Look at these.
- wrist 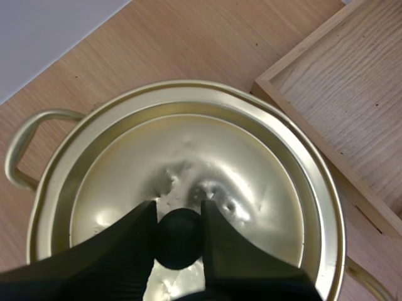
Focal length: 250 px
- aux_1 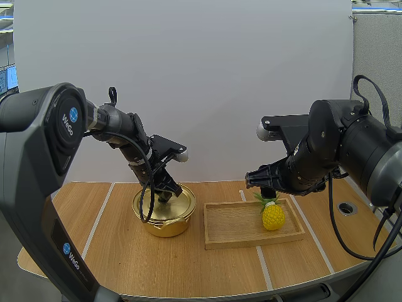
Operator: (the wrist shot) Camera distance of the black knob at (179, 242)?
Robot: From the lens, the black knob at (179, 242) is about 113 mm away.
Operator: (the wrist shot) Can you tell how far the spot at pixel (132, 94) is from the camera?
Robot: The camera's distance to the spot at pixel (132, 94) comes out to 143 mm.
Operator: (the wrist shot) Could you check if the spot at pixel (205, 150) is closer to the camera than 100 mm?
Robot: No
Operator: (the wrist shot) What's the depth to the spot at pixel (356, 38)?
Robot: From the lens, the spot at pixel (356, 38) is about 213 mm away.
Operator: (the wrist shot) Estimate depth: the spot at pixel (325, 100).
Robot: From where the picture was taken, the spot at pixel (325, 100) is about 207 mm away.
